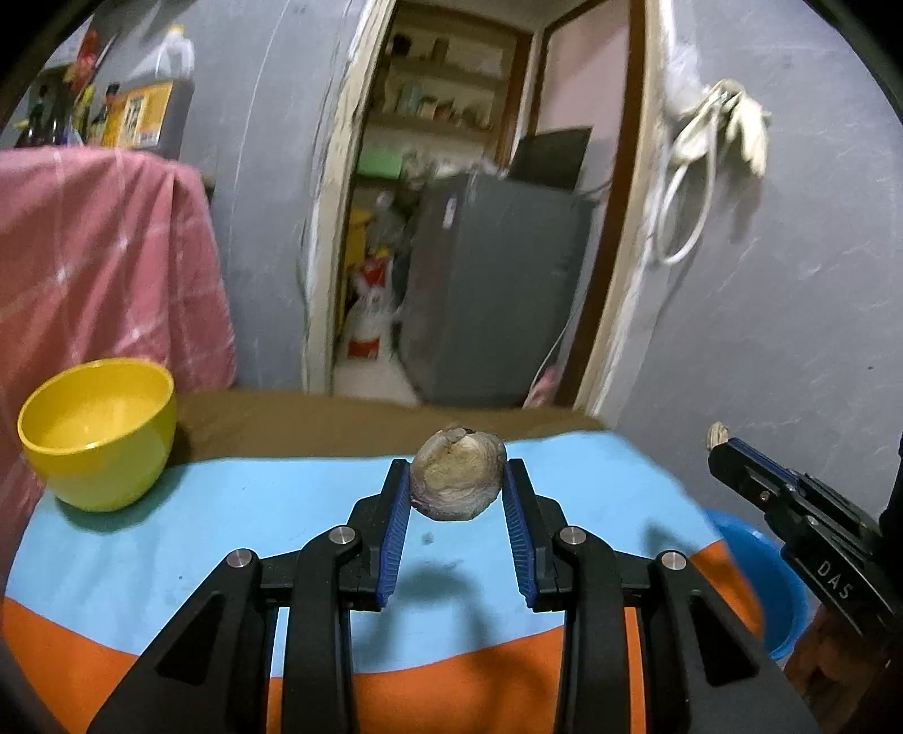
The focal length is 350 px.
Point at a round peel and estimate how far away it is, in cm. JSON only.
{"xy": [457, 480], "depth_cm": 10.8}
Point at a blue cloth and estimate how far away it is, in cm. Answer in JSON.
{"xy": [237, 508], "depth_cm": 17.6}
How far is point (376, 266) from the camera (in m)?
1.475
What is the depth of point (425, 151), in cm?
160.5
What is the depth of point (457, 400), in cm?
127.0
